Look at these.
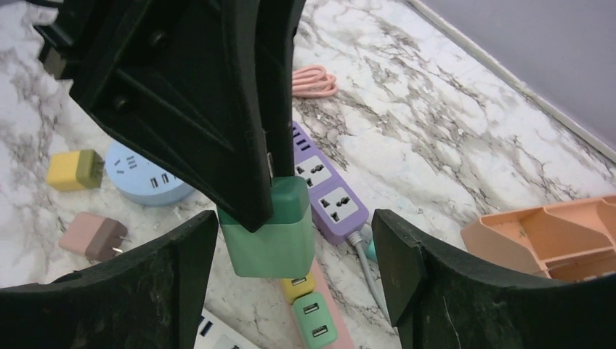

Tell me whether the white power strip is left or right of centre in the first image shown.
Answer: Left.
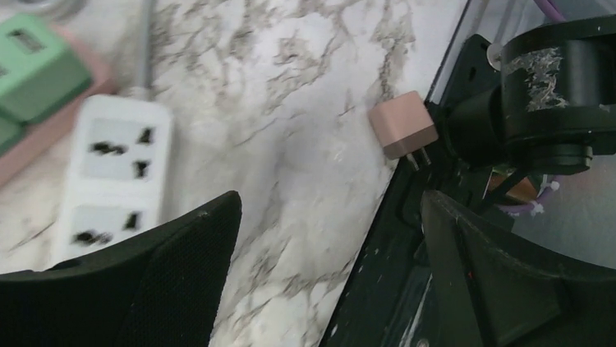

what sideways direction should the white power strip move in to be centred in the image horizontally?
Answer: Right.
